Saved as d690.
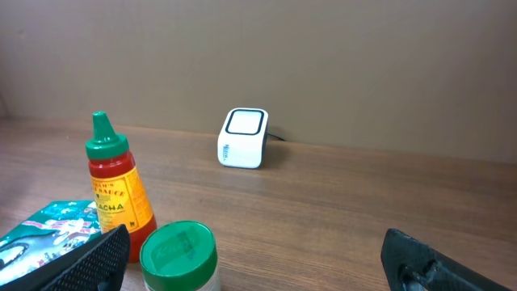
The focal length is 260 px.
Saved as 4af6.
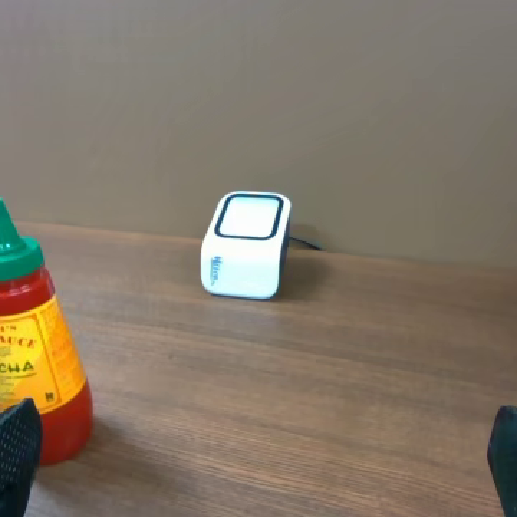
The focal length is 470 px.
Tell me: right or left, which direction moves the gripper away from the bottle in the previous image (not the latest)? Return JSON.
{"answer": "right"}
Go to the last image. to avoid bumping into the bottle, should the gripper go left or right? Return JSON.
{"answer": "right"}
